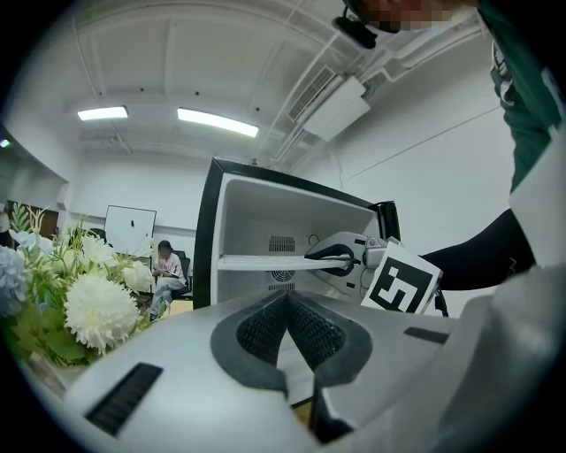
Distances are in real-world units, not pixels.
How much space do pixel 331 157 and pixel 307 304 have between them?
2425mm

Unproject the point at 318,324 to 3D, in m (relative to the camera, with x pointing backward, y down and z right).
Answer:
(-0.069, 0.061, 0.021)

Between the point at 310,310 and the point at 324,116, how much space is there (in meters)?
2.153

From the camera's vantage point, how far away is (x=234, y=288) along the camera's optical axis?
0.324 m

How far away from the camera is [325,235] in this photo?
477mm

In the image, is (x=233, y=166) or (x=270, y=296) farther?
(x=233, y=166)

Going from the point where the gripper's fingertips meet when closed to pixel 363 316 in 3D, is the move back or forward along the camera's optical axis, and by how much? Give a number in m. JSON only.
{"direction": "back", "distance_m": 0.049}

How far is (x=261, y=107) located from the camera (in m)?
1.835

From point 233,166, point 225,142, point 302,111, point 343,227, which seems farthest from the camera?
point 225,142

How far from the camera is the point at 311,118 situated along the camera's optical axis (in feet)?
5.067

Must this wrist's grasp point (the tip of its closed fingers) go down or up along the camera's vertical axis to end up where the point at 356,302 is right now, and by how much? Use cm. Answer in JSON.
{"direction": "down", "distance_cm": 5.1}

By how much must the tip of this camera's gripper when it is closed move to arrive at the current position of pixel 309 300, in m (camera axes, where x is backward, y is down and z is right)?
(0.024, 0.001, 0.010)

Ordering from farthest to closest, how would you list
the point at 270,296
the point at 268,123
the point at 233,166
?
1. the point at 268,123
2. the point at 233,166
3. the point at 270,296

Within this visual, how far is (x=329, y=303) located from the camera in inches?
3.18

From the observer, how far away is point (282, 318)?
0.308 ft

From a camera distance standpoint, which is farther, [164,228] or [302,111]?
[164,228]

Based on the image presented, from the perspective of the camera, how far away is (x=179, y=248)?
7.371ft

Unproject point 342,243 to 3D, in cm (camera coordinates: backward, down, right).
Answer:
(-19.3, 3.0, 8.8)

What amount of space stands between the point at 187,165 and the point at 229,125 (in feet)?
5.321

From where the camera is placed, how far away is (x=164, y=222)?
211.5 centimetres

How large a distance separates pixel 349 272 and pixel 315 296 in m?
0.110

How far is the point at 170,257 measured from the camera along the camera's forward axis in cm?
166.0

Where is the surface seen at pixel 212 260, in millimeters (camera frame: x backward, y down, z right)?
(-144, 43, -85)

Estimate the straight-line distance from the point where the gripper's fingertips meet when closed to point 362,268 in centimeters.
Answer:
10.9

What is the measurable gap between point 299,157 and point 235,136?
4.686 ft

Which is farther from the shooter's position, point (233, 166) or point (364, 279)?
point (233, 166)

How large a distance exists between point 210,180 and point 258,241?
24.6cm
